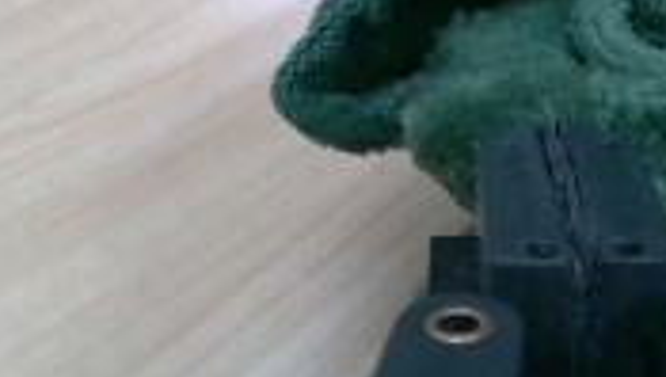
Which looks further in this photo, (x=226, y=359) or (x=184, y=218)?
(x=184, y=218)

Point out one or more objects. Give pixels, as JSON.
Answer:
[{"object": "plush", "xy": [648, 47]}]

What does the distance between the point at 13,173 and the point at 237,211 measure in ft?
0.241

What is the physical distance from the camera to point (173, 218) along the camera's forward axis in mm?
261

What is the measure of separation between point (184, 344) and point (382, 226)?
0.065m

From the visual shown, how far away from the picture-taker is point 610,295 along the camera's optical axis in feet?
0.231

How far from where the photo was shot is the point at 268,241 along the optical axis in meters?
0.253

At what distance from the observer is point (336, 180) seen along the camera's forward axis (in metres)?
0.262

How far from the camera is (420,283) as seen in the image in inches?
9.40

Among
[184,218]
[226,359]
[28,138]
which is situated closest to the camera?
[226,359]

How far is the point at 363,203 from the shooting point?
0.256 metres

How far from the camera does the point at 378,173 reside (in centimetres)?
26.1

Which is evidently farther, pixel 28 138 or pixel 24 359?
pixel 28 138

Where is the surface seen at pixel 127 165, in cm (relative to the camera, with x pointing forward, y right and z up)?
(27.4, -6.3, 0.8)

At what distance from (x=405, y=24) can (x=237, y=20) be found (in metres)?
0.146

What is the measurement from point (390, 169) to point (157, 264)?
0.243 ft

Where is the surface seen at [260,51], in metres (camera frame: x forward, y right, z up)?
(0.294, -0.024, 0.048)

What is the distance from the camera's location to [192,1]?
0.310m
